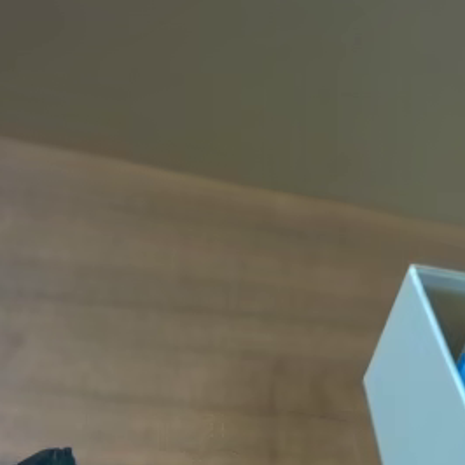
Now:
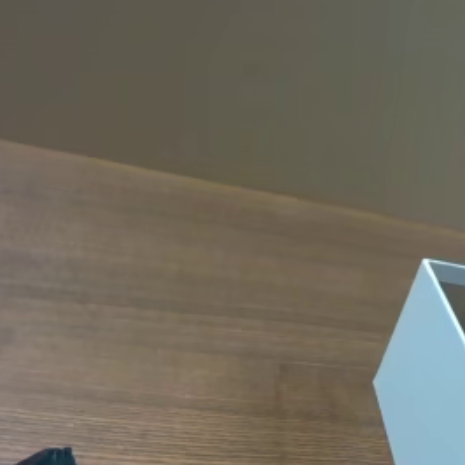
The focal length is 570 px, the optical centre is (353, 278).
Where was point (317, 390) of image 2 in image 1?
[309, 389]
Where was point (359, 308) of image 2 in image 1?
[352, 307]
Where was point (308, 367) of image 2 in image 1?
[301, 366]
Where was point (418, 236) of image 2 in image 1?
[410, 233]
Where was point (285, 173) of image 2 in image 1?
[283, 172]
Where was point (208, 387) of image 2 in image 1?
[207, 386]
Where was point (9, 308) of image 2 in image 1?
[19, 311]
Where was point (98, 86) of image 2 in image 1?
[100, 89]
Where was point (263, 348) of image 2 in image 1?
[259, 348]
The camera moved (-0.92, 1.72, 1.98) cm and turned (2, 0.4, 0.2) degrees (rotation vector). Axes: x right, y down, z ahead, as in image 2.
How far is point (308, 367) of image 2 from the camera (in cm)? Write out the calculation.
Match in image 1: (301, 366)
Lens distortion: small
Corrected for the turn = (301, 366) rotated by (-2, -0.4, -0.2) degrees = (297, 387)
Parallax in y = 387 − 367 = 20 px
Pixels from centre = 387 − 278 = 109 px
Depth = (focal length × move down − pixels from centre × move ahead) ÷ parallax = (570 × 1.72 − 109 × 1.98) ÷ 20 = (980.4 − 215.82) ÷ 20 = 764.58 ÷ 20 = 38.2 cm
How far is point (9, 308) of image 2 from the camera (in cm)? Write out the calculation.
Match in image 1: (19, 311)
Lens distortion: small
Corrected for the turn = (19, 311) rotated by (-2, -0.4, -0.2) degrees = (13, 332)
Parallax in y = 332 − 308 = 24 px
Pixels from centre = 332 − 278 = 54 px
Depth = (focal length × move down − pixels from centre × move ahead) ÷ parallax = (570 × 1.72 − 54 × 1.98) ÷ 24 = (980.4 − 106.92) ÷ 24 = 873.48 ÷ 24 = 36.4 cm
